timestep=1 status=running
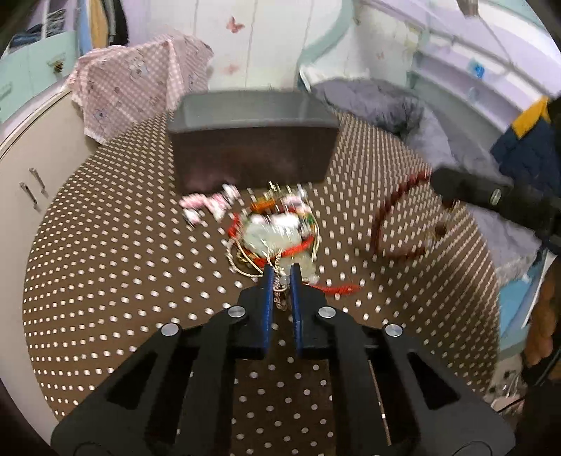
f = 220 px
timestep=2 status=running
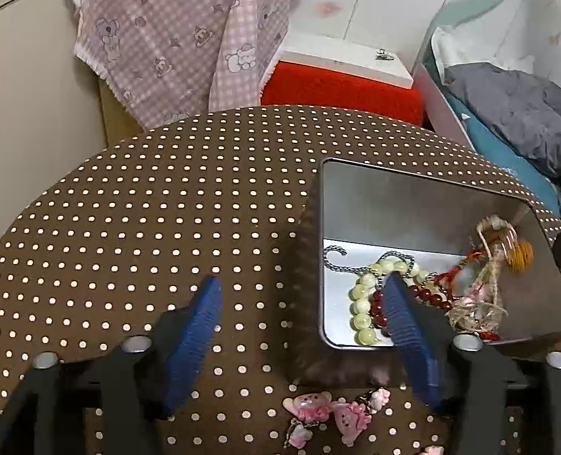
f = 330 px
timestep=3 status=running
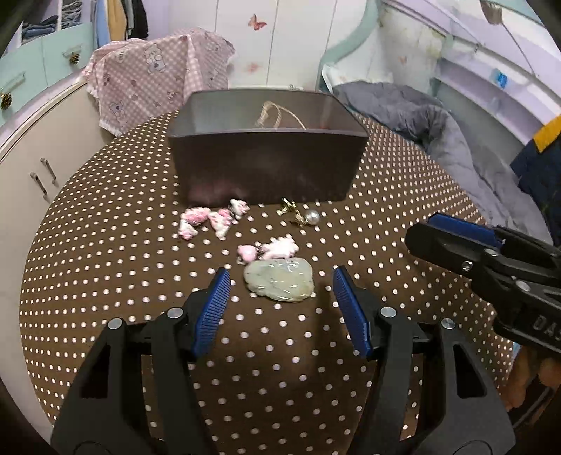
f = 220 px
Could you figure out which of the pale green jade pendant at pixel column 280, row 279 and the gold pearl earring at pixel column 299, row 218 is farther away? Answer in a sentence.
Of the pale green jade pendant at pixel column 280, row 279 and the gold pearl earring at pixel column 299, row 218, the one farther from the camera is the gold pearl earring.
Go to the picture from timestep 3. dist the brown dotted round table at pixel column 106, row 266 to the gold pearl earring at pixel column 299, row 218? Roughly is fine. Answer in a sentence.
Going straight from the brown dotted round table at pixel column 106, row 266 to the gold pearl earring at pixel column 299, row 218 covers 16 cm.
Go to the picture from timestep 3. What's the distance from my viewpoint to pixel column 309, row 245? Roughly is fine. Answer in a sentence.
The distance between the camera and pixel column 309, row 245 comes out to 16 cm.
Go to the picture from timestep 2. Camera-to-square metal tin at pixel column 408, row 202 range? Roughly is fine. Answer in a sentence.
The camera is separated from the square metal tin at pixel column 408, row 202 by 18 cm.
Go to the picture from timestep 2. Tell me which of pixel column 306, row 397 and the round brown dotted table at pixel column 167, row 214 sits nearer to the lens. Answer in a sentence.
Between pixel column 306, row 397 and the round brown dotted table at pixel column 167, row 214, the one more in the foreground is pixel column 306, row 397.
